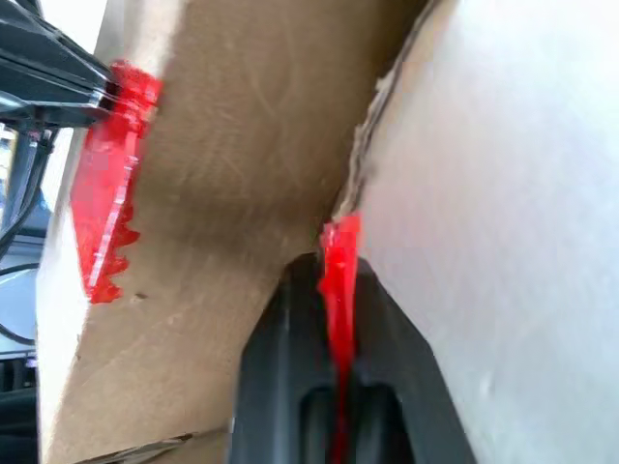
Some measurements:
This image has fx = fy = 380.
What is the Euclidean distance between point column 198, row 107 and point column 412, row 362? [millimetres]
59

What's the depth to point column 412, row 362? [millimetres]
61

How far is point column 198, row 107 from me, looking through this camera? [millimetres]
71

how about point column 415, row 342, is it farther than 30 millimeters from the camera
Yes.

What depth would a depth sensor at the camera report for point column 103, row 311? [millimetres]
80

Point column 166, row 169 is it farther from camera than point column 92, row 417?
No.

How far into the scene is point column 86, row 99, counting from the camera? [millimetres]
85

What is the true 3D distance from point column 92, row 417 to point column 415, row 342? [millimetres]
83

